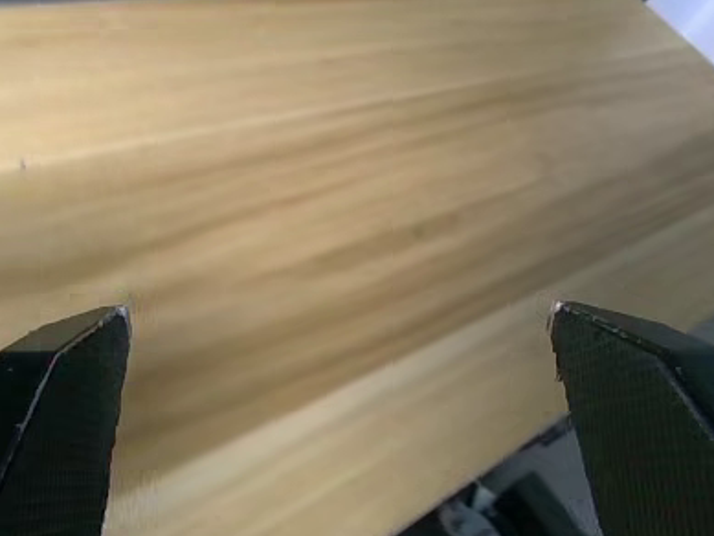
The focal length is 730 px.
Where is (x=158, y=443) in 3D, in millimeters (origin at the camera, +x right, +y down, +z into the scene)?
(-68, 60, 243)

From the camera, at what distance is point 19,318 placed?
24.7cm

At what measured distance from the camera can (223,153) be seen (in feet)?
1.121

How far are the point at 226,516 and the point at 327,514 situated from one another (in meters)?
0.037

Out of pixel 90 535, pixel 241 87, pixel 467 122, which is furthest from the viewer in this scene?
pixel 467 122

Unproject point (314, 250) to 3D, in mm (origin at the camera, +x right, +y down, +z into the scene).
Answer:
(-20, -8, 330)

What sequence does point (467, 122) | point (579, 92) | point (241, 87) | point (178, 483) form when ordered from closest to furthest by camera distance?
point (178, 483) < point (241, 87) < point (467, 122) < point (579, 92)

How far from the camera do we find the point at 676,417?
0.256 feet

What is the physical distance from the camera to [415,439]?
0.292 m

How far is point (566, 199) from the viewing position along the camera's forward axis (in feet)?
1.461

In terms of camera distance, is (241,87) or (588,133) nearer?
(241,87)

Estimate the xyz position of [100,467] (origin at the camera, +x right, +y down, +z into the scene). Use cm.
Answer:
(-3.2, 2.5, 8.7)

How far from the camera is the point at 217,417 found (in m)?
0.259

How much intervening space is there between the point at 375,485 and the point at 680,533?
0.204 meters

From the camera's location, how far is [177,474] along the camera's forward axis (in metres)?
0.240

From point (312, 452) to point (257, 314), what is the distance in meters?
0.061

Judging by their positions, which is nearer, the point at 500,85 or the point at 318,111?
the point at 318,111

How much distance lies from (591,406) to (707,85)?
632 millimetres

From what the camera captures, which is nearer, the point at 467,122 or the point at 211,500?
the point at 211,500

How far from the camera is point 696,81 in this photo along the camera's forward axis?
64.1cm

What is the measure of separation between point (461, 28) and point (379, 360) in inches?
11.48

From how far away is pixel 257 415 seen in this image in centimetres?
26.7

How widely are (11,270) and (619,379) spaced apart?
230 mm
